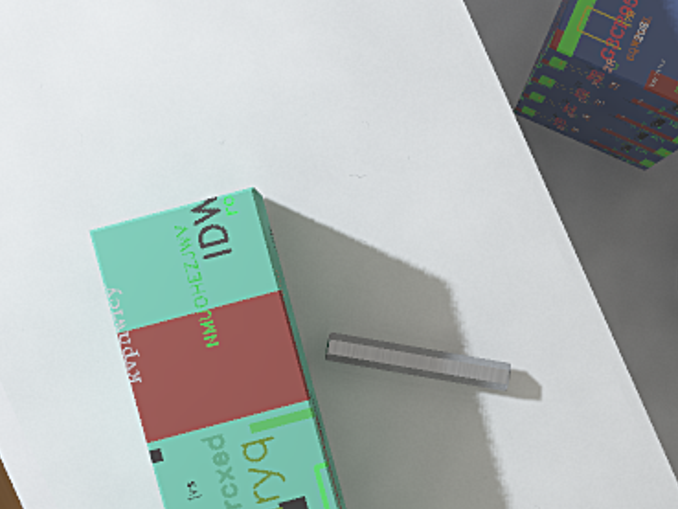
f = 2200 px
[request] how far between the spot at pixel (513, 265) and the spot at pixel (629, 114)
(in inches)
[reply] Roughly 6.0 inches.
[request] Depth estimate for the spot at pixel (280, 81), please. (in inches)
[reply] The spot at pixel (280, 81) sits about 25.5 inches away.
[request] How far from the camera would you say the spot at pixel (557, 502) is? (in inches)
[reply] Roughly 25.3 inches from the viewpoint.
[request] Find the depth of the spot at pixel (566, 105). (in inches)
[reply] 32.5 inches or so.
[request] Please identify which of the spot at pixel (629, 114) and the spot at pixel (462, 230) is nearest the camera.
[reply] Pretty sure it's the spot at pixel (462, 230).
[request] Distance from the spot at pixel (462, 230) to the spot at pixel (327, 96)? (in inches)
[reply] 2.2 inches
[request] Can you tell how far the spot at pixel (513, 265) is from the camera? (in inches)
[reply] The camera is 25.4 inches from the spot at pixel (513, 265).
